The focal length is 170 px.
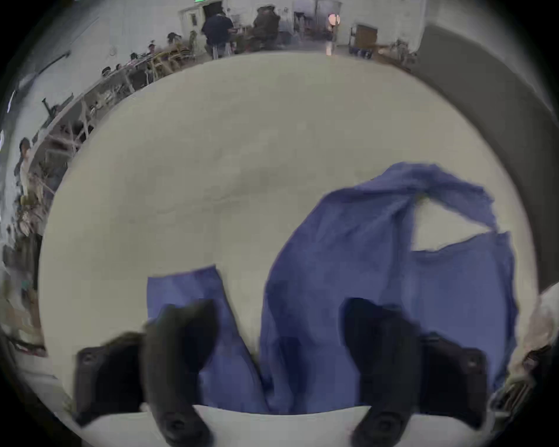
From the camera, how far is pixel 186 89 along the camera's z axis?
0.358m

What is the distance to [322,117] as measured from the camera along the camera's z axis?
242 millimetres

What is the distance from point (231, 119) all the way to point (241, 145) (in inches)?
2.65

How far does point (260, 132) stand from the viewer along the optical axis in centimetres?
23.7

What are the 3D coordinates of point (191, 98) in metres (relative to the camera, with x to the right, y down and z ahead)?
(-0.226, -0.323, 0.313)

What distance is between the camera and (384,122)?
9.26 inches

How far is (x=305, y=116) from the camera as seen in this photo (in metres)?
0.244

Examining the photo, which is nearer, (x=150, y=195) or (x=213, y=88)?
(x=150, y=195)

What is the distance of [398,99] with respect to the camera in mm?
294

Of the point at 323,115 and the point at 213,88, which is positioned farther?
the point at 213,88

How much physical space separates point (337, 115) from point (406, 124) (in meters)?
0.158

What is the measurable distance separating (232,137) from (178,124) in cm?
14.2

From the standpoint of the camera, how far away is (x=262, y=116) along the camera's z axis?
0.245m

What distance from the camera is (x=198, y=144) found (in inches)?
9.53

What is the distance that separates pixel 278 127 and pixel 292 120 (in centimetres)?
2.9

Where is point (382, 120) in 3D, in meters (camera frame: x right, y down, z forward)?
(0.193, -0.194, 0.238)

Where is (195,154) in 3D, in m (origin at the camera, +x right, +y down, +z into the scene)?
(-0.138, -0.115, 0.240)

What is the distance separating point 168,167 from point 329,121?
285mm

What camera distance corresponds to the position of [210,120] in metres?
0.254

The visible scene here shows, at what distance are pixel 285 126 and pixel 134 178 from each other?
0.291 meters
